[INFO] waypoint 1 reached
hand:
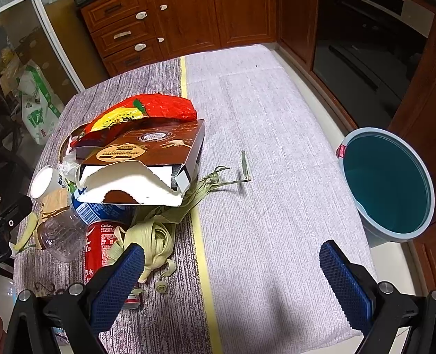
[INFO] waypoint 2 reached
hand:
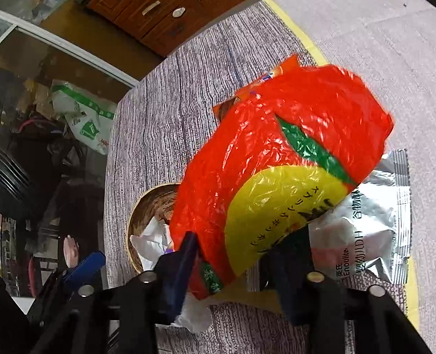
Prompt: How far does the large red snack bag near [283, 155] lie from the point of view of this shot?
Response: about 0.099 metres

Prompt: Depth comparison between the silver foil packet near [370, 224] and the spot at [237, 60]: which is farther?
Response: the spot at [237, 60]

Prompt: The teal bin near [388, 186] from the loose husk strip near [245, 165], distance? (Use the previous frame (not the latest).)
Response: about 0.394 metres

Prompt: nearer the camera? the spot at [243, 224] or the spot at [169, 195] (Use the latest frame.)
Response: the spot at [243, 224]

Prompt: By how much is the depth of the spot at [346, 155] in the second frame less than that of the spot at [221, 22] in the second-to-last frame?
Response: 1.037 metres

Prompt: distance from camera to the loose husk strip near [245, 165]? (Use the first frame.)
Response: about 0.274 metres

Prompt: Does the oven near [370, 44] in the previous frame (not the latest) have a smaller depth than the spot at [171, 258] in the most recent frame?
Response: nope

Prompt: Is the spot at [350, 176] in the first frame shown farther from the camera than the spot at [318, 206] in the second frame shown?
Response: yep

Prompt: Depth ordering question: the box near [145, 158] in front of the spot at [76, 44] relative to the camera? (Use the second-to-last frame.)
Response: yep

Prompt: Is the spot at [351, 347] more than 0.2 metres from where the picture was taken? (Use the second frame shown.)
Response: nope

